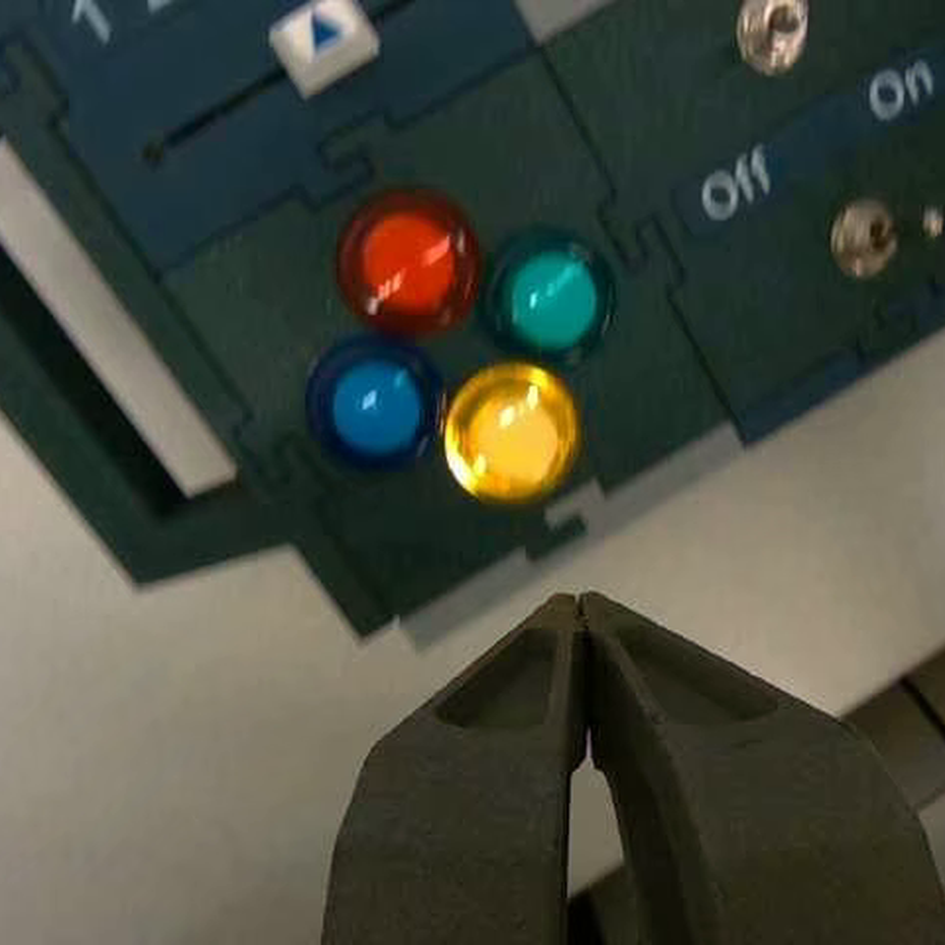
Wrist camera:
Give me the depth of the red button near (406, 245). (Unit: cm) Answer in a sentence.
Measured from the camera, the red button near (406, 245) is 18.6 cm away.
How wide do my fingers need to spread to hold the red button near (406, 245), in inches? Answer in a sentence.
To grasp the red button near (406, 245), the gripper must open about 1.2 in.
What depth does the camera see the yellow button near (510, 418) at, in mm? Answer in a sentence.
In this image, the depth of the yellow button near (510, 418) is roughly 201 mm.
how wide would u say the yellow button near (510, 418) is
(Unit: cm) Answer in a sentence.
A grasp on the yellow button near (510, 418) requires a jaw opening of about 3.2 cm.
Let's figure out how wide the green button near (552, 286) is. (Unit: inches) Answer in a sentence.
In reality, the green button near (552, 286) is 0.8 in wide.
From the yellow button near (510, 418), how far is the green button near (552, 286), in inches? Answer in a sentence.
The distance separating the yellow button near (510, 418) and the green button near (552, 286) is roughly 1.3 in.
